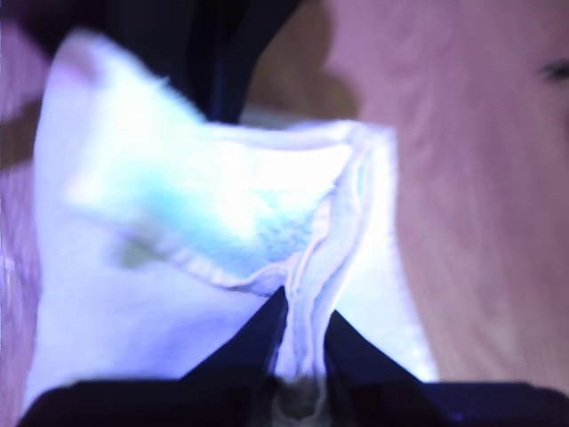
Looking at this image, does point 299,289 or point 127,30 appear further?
point 299,289

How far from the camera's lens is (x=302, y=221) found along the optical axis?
14.4 centimetres

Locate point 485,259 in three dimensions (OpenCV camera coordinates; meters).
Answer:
(0.101, 0.022, 0.209)

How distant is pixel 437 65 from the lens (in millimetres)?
248

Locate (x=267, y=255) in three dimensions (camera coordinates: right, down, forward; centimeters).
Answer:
(-0.8, 1.3, 13.5)

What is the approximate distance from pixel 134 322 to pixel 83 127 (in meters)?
0.060

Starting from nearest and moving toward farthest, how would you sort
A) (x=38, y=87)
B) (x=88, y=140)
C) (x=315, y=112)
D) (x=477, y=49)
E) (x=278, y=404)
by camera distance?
(x=278, y=404) < (x=88, y=140) < (x=38, y=87) < (x=315, y=112) < (x=477, y=49)

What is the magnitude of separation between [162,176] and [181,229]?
0.018 m

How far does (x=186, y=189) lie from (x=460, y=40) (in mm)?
228

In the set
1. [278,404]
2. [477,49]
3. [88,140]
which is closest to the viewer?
[278,404]

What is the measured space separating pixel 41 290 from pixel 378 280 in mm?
118

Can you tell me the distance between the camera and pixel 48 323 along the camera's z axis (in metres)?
0.112

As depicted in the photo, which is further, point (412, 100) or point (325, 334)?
point (412, 100)

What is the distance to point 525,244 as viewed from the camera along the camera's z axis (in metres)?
0.225

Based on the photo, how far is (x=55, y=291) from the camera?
11.4 cm

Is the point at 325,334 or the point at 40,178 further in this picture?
the point at 40,178

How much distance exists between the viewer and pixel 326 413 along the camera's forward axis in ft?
0.303

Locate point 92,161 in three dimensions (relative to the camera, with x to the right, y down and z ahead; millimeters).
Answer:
(-59, -16, 121)

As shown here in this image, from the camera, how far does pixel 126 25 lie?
0.094 meters

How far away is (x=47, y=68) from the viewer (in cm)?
15.0

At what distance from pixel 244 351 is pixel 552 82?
31.8cm

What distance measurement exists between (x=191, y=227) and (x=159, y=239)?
0.41 inches

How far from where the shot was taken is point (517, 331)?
201mm
